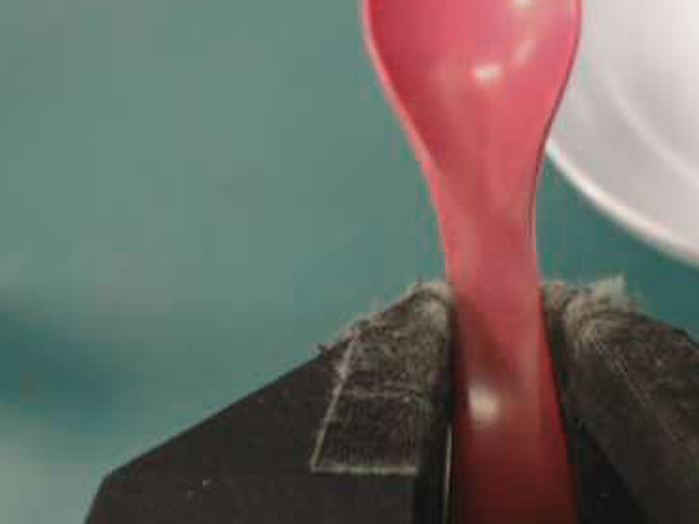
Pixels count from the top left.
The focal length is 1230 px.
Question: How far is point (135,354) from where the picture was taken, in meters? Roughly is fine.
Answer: 0.37 meters

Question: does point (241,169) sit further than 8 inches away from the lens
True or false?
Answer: true

